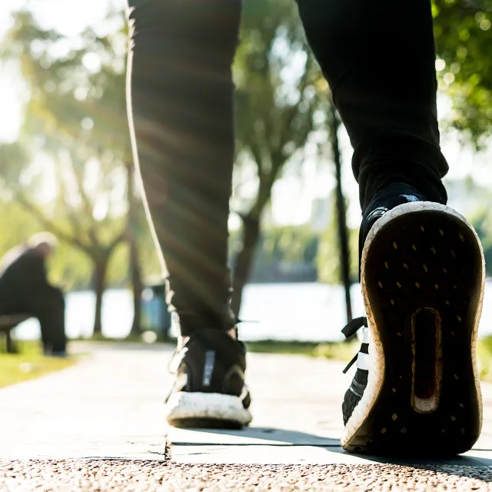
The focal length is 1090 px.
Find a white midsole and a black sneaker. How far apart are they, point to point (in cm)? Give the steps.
White midsole: at (373, 328), depth ~ 94.3 cm
Black sneaker: at (415, 332), depth ~ 93.9 cm
Gap across the image ~ 3.6 cm
Depth gap = 94.3 - 93.9 = 0.4 cm
Total distance = sqrt(gap across the image**2 + depth gap**2) = sqrt(3.6**2 + 0.4**2) = 3.6 cm
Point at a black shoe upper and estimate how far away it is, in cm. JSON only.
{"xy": [211, 365], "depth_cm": 116.7}
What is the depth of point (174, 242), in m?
1.217
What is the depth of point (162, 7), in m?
1.221
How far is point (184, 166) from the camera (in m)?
1.230
